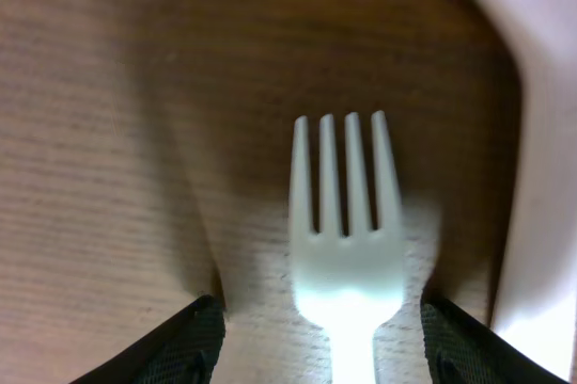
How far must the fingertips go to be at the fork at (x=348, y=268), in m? 0.020 m.
